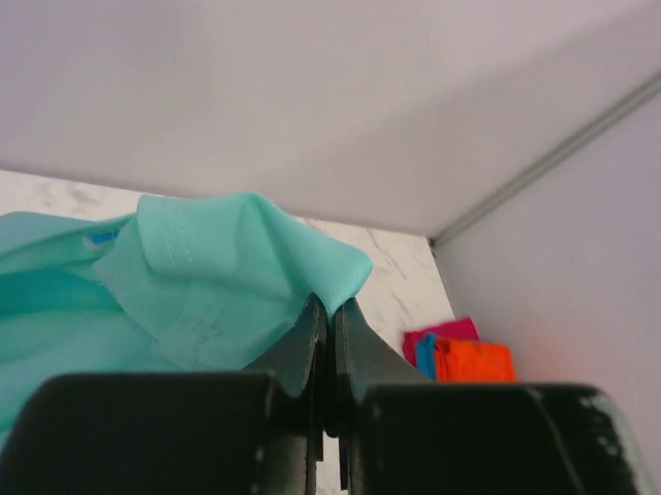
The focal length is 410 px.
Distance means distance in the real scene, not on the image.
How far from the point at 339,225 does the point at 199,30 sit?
0.51m

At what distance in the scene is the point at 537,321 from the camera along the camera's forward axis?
0.87m

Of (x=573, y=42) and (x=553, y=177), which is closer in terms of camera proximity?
(x=573, y=42)

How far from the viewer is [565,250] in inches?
32.92

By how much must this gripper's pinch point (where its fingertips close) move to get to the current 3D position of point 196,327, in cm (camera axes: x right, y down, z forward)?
(-5.8, 1.5, 2.3)

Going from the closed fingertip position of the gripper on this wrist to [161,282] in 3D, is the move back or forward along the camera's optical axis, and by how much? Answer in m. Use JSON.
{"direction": "forward", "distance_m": 0.033}

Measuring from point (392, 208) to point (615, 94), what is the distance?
47.5 cm

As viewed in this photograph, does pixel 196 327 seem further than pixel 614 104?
No

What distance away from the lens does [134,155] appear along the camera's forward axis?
0.62 metres

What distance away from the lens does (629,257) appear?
74.0 centimetres

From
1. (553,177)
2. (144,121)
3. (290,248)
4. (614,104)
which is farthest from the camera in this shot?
(553,177)

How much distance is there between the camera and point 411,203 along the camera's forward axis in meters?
0.94

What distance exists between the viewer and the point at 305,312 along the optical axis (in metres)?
0.12

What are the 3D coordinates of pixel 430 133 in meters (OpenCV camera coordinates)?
(0.171, -0.211, 0.735)

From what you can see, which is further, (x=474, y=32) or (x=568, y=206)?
(x=568, y=206)

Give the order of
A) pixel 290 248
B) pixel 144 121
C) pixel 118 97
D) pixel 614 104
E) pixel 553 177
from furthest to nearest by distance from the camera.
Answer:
1. pixel 553 177
2. pixel 614 104
3. pixel 144 121
4. pixel 118 97
5. pixel 290 248

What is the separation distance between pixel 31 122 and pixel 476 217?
900mm

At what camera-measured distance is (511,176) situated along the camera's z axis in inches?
36.25

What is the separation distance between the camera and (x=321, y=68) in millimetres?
564

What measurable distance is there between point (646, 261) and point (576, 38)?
1.336 ft

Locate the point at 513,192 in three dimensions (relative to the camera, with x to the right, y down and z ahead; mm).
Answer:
(411, -132, 931)

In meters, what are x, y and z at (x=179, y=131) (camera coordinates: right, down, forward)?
(-0.236, -0.177, 0.605)

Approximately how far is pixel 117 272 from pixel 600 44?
76.4cm

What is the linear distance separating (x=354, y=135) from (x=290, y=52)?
0.20m

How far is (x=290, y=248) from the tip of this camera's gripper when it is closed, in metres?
0.03

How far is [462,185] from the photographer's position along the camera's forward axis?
0.91 m

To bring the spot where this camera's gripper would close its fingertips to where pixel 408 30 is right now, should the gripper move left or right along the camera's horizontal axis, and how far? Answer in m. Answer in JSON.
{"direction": "right", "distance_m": 0.099}
